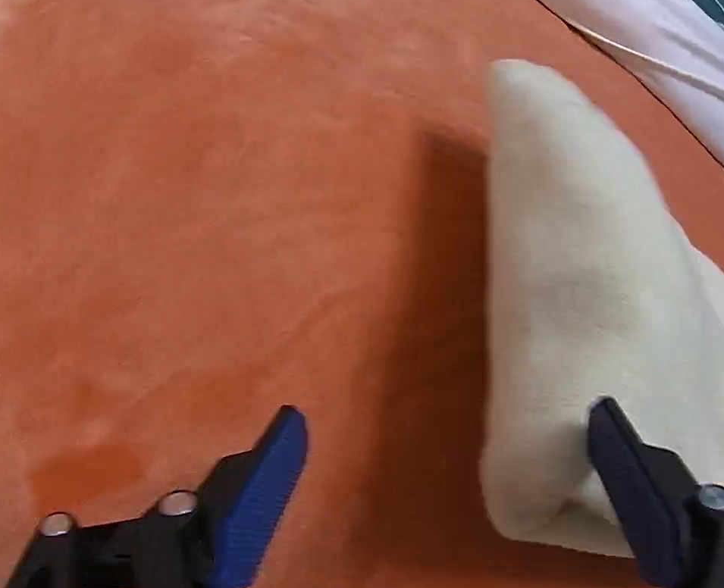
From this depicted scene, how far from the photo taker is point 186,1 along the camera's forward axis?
0.876ft

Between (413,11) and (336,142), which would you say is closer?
(336,142)

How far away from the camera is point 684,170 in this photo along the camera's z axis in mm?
670

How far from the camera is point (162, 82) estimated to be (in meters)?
0.23

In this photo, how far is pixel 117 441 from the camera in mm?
147

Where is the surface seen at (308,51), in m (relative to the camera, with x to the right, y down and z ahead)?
(-0.043, -0.171, 0.303)

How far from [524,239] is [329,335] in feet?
0.32

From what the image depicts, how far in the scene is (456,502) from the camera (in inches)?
7.84

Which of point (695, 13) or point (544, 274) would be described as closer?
point (544, 274)

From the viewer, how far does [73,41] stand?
209 mm

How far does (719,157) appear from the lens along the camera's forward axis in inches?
37.48

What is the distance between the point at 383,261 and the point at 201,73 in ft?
0.51

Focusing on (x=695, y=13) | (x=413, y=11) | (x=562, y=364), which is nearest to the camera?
(x=562, y=364)

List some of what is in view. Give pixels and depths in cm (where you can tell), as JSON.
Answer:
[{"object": "orange blanket", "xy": [158, 185], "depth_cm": 20.2}, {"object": "pale pink duvet", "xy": [659, 25], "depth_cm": 74.1}, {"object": "cream knitted garment", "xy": [606, 306]}]

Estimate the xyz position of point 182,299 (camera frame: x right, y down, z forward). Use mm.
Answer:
(-75, 2, 185)

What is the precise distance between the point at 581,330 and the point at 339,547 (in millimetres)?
126

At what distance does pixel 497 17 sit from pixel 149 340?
601 mm

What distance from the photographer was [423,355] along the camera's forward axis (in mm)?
231
